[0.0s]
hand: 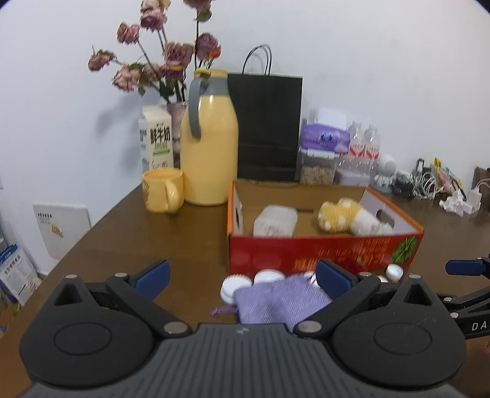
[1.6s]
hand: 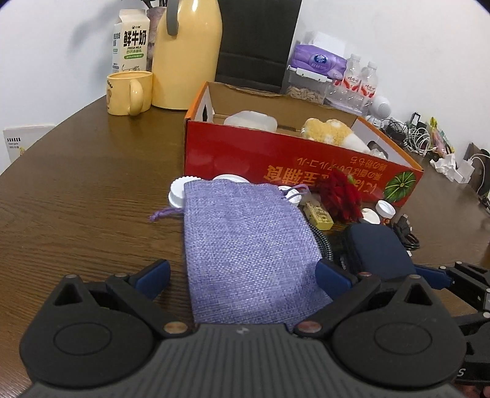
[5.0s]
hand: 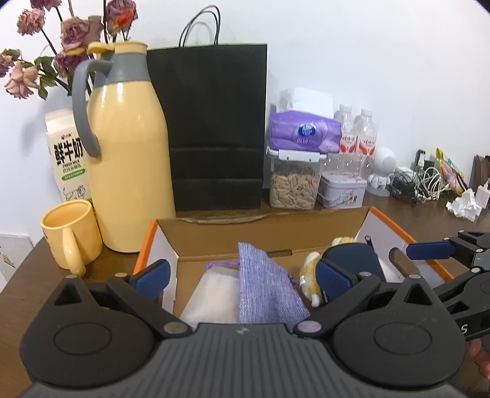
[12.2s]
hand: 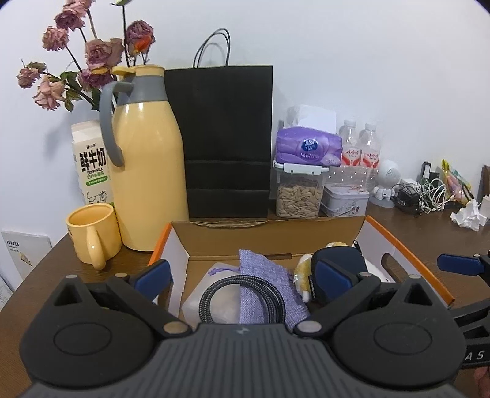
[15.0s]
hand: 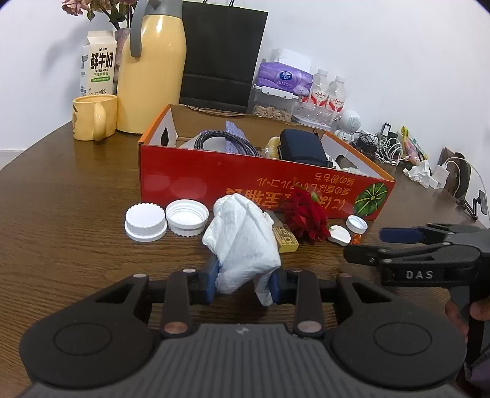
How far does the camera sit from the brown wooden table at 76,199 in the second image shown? Estimated at 19 centimeters.
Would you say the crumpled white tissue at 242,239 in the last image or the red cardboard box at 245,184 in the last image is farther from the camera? The red cardboard box is the farther one.
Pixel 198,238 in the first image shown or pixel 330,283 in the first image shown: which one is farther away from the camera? Pixel 198,238 in the first image shown is deeper.
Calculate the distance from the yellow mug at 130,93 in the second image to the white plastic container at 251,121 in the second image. It's about 22 centimeters.
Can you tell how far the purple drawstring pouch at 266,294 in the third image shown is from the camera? It's about 22 centimeters away.
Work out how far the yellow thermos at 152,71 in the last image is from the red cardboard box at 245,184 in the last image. It's about 31 centimeters.
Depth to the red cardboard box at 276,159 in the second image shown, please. Roughly 23 centimeters.
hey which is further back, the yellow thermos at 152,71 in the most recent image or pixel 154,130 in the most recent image That's the yellow thermos at 152,71 in the most recent image.
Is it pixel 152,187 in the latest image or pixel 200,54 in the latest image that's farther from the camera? Looks like pixel 200,54 in the latest image.
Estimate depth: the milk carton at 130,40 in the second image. That's 37 centimeters.
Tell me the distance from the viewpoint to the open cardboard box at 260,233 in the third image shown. Maybe 32 centimeters.
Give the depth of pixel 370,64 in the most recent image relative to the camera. I'd say 60 centimeters.
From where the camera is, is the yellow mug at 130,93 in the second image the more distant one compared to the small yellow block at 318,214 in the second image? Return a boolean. True
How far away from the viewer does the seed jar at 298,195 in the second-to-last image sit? Its depth is about 48 centimeters.
